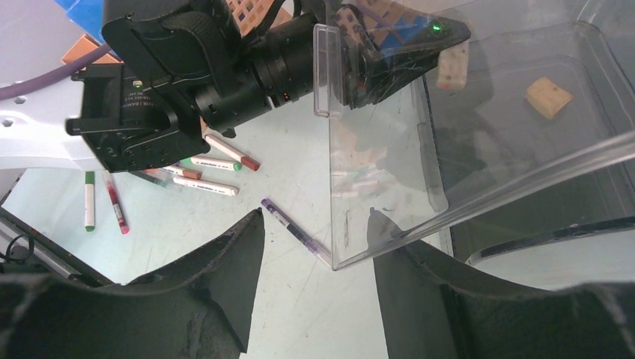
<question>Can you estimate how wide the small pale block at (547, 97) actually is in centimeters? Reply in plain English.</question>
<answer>Something like 3.5cm.</answer>
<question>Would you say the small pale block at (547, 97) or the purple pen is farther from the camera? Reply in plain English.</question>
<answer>The farther one is the purple pen.</answer>
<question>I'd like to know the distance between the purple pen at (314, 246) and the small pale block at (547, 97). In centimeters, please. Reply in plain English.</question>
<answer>It comes to 29.8cm.</answer>
